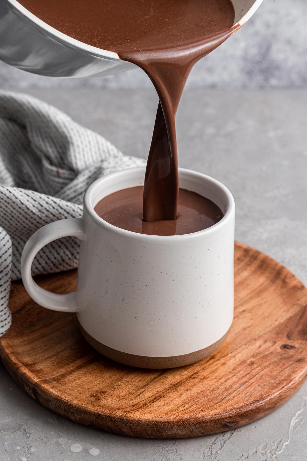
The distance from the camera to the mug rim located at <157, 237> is 46.0 centimeters.
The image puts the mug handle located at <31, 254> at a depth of 48.6 centimeters.
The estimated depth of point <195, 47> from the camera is 48.6 centimeters.
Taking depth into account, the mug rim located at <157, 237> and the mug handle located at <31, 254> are 7.8 centimeters apart.
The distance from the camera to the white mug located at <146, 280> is 46.9 centimeters.
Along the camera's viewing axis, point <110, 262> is 47.4 centimeters out.
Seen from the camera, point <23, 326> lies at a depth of 52.7 centimeters.
